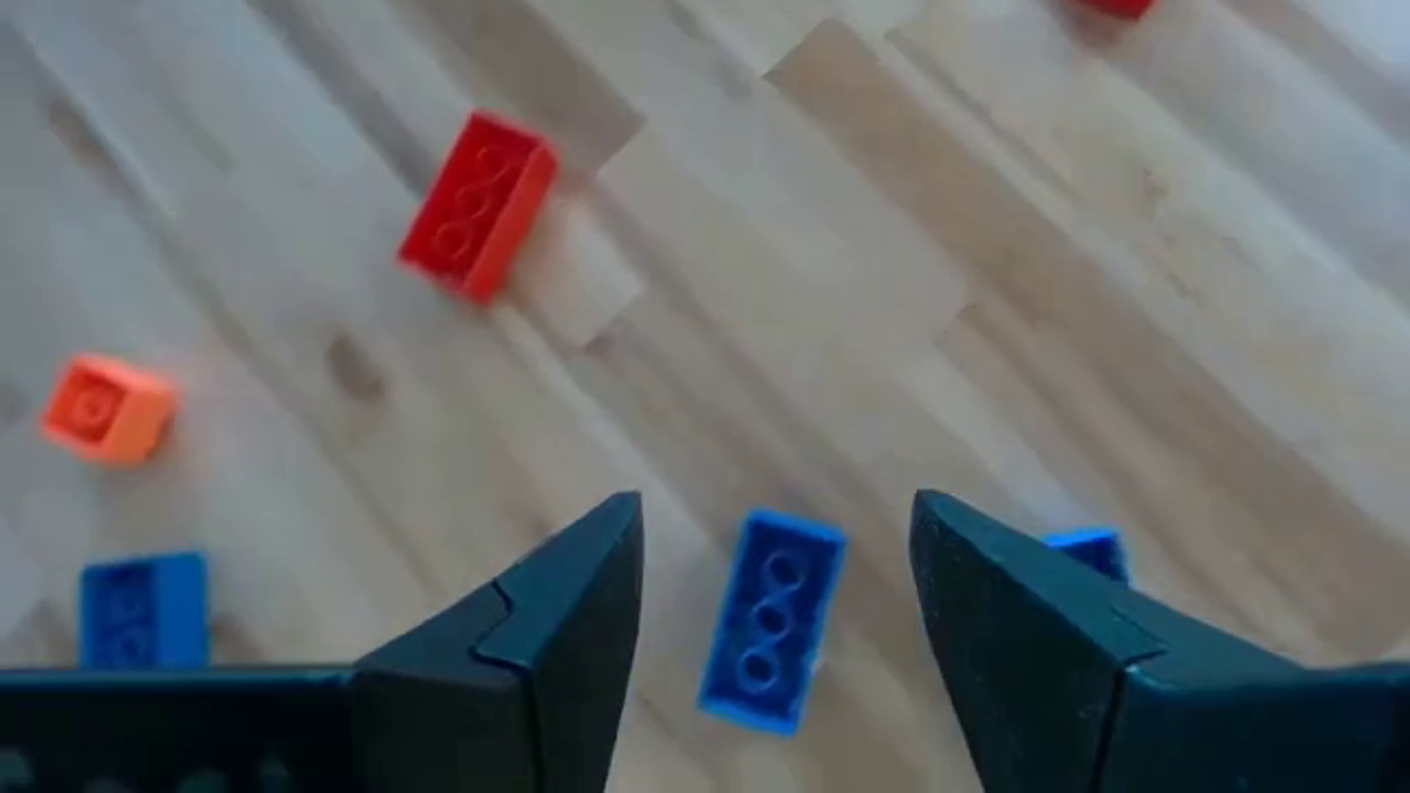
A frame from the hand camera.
**From the image, estimate how long the blue block really is. Measure in meters. Use a full sentence.**
In real life, the blue block is about 0.068 m long.

**Planning a pinch grasp: is the blue block narrower than the 0.05 m finger gap? Yes or no?**
yes

